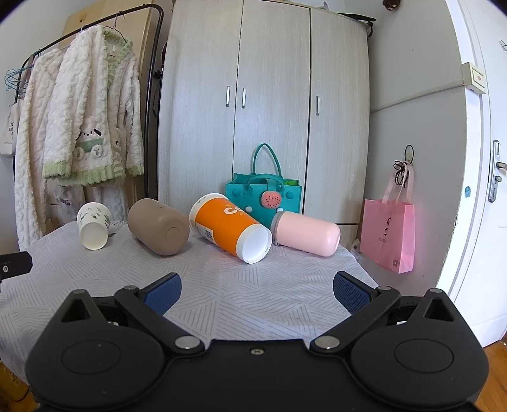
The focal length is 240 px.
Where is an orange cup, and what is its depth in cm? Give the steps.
Location: (215, 218)
Endpoints: (219, 246), (241, 210)
Span in the image = √((241 - 219)² + (246 - 210)²) = 42 px
Real span ≈ 6.7 cm
Depth = focal length · real span / span in the image = 240 · 6.7 / 42 = 38.3 cm
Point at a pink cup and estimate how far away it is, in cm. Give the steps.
Location: (296, 230)
Endpoints: (271, 224), (338, 242)
Span in the image = √((338 - 271)² + (242 - 224)²) = 69 px
Real span ≈ 12.0 cm
Depth = focal length · real span / span in the image = 240 · 12.0 / 69 = 41.7 cm
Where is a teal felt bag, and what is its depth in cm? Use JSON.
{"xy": [265, 193], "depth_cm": 88.7}
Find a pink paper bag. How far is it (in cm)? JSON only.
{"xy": [388, 235], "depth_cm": 85.5}
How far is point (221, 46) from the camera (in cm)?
88.4
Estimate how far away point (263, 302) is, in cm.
25.7
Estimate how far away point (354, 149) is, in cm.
112.0
